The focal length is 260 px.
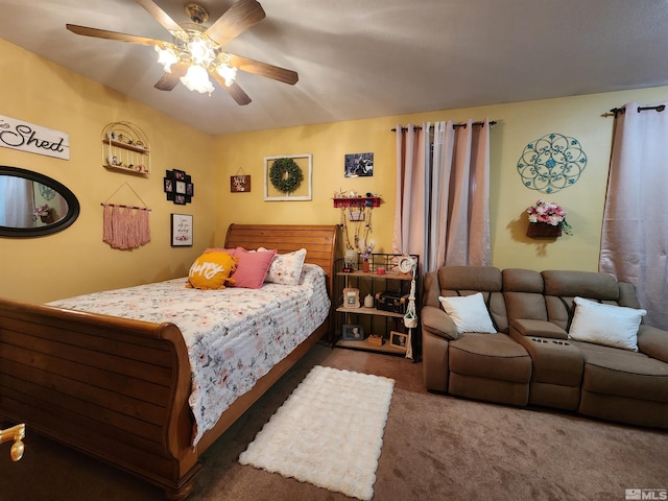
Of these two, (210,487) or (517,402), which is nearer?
(210,487)

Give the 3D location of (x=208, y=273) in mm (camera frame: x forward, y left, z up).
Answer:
(2432, 1174, -219)

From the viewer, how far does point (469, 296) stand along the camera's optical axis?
246cm

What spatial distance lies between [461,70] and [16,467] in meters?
3.87

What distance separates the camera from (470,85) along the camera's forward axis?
2359 millimetres

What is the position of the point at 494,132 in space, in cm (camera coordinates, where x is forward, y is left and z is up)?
(275, -169, 125)

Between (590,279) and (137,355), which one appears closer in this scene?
(137,355)

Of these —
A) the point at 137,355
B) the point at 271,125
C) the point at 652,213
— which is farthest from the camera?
the point at 271,125

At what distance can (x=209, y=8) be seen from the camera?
1.59 metres

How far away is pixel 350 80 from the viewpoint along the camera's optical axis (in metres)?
2.31

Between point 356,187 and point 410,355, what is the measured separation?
2.00 metres

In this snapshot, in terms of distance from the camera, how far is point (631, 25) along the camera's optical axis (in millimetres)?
1640

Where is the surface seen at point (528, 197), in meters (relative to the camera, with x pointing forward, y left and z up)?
(2.70, -2.02, 0.55)

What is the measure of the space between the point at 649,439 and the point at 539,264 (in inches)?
58.9

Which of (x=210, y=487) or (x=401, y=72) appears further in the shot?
(x=401, y=72)

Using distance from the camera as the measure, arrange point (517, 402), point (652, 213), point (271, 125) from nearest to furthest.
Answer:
1. point (517, 402)
2. point (652, 213)
3. point (271, 125)

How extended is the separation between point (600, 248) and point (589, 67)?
1606mm

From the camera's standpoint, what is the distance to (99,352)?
4.17ft

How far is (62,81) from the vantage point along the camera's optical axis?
2.17 m

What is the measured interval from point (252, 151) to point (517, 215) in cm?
331

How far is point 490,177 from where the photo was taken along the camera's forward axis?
277cm

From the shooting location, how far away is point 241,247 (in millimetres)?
3154

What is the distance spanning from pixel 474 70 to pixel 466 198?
113 cm
